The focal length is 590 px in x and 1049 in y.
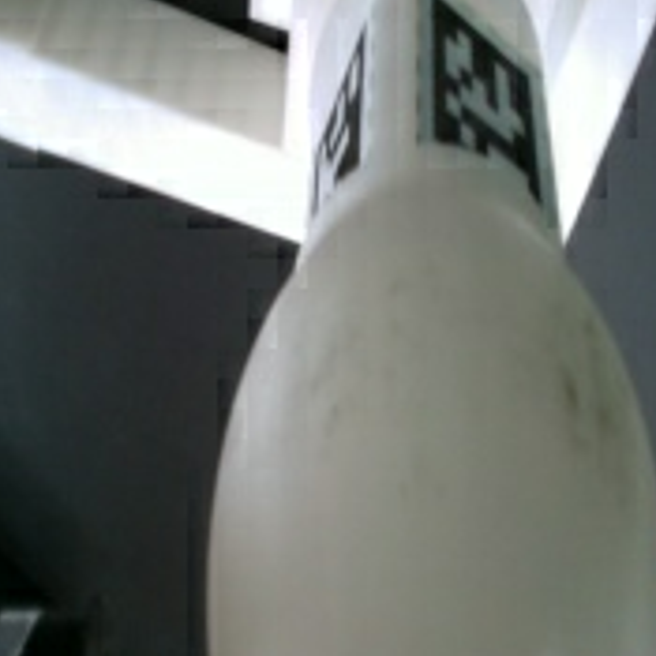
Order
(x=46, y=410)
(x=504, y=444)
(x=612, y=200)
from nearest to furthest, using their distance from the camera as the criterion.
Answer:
(x=504, y=444) < (x=612, y=200) < (x=46, y=410)

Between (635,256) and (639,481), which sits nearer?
(639,481)

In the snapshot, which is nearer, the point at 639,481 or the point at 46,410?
the point at 639,481

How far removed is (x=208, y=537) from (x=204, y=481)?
0.105 feet

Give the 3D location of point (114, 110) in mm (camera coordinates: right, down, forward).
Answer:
(-65, -37, 182)

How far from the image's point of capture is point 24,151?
23.1 centimetres

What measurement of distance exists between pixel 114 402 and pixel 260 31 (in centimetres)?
14.4

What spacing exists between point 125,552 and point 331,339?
32.0 centimetres

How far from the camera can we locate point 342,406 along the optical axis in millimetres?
60

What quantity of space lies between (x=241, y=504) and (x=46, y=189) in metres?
0.206

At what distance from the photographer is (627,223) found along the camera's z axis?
0.229 m

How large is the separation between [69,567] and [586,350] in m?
0.358

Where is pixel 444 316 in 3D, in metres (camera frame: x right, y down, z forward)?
(0.012, -0.001, 0.061)

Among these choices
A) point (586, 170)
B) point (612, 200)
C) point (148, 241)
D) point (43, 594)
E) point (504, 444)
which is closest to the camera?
point (504, 444)

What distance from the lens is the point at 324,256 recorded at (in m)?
0.070

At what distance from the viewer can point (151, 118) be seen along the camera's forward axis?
0.183 metres

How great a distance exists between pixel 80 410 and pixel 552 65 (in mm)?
234

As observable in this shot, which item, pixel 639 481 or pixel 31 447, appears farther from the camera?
pixel 31 447

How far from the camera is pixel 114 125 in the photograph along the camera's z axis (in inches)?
7.26

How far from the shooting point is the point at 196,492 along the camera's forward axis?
32.1 cm

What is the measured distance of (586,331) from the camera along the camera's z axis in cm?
6.5

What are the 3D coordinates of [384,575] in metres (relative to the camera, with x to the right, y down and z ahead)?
(0.005, 0.013, 0.055)

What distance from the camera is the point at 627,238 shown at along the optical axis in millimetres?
233
